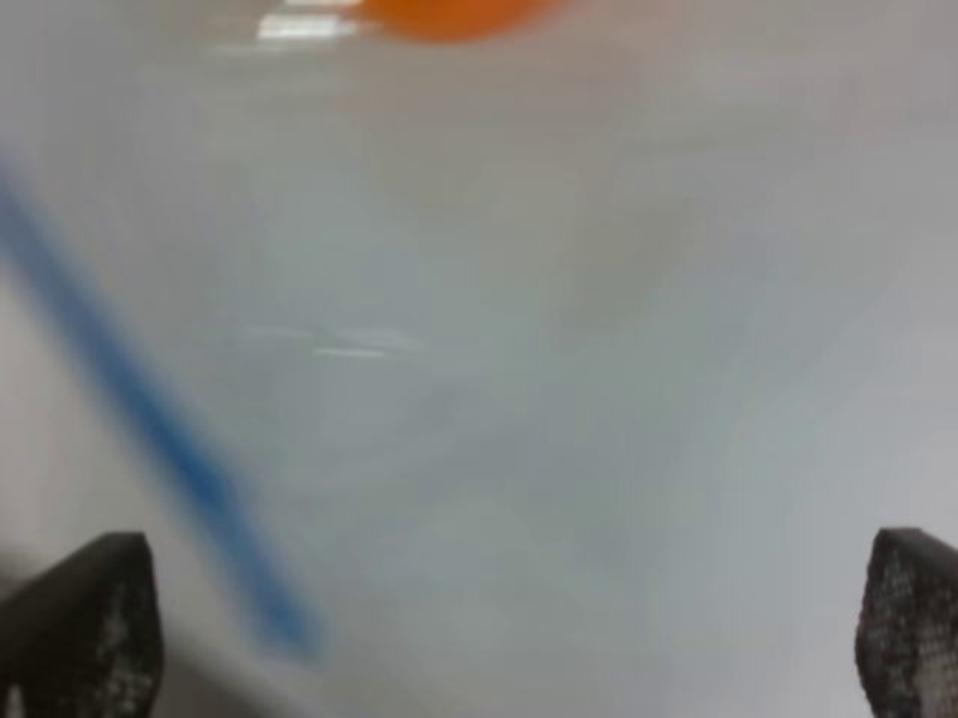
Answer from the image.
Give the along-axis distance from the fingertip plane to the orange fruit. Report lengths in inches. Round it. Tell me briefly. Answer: 7 inches from the fingertips.
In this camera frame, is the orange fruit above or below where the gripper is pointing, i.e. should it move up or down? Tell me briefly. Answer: Nudge it up.
